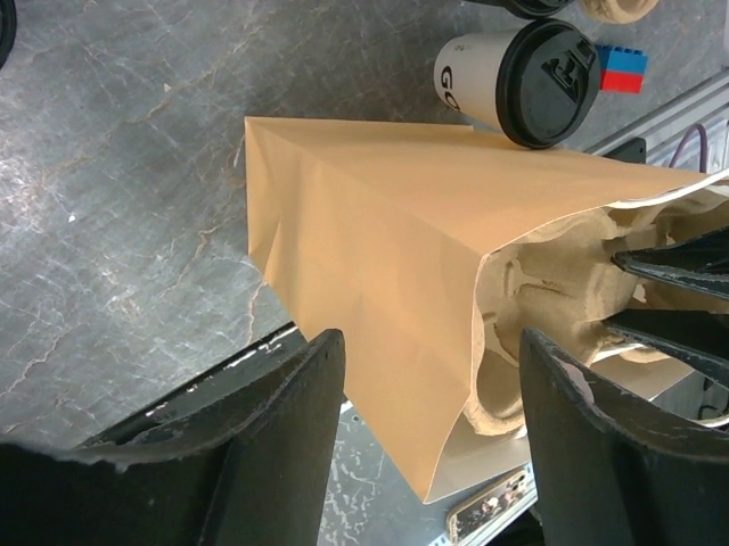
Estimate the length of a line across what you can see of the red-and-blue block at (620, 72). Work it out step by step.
Actual span ~ 4.4 cm
Endpoints: (619, 92), (622, 47)
Span in pixels = sqrt((622 - 619)**2 + (92 - 47)**2) = 45 px
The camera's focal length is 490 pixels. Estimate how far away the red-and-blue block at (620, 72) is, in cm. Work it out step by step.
Distance = focal length * actual span / span in pixels = 490 * 4.4 / 45 = 47.9 cm
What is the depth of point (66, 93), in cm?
29.4
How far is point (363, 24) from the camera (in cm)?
37.5
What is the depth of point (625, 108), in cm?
58.4
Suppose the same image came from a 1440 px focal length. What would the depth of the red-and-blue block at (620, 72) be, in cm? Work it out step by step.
Distance = focal length * actual span / span in pixels = 1440 * 4.4 / 45 = 140.8 cm
